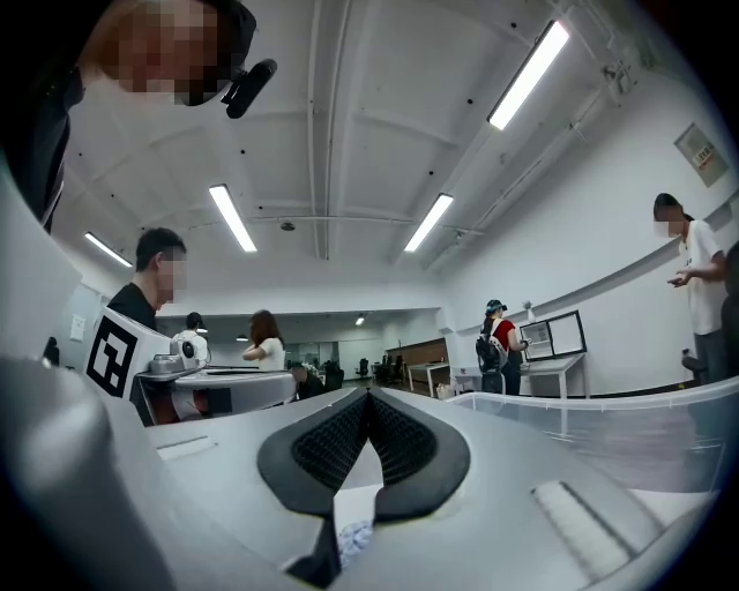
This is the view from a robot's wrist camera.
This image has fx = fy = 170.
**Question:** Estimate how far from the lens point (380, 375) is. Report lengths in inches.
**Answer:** Approx. 212.8 inches

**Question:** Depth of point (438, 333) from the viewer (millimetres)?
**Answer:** Approx. 4366 millimetres

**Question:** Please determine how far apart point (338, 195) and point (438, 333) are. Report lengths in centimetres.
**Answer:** Approx. 388.1 centimetres

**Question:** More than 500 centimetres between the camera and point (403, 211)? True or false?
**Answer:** False

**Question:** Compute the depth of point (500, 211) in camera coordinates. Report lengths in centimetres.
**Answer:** Approx. 224.4 centimetres

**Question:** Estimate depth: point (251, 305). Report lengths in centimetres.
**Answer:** Approx. 307.6 centimetres

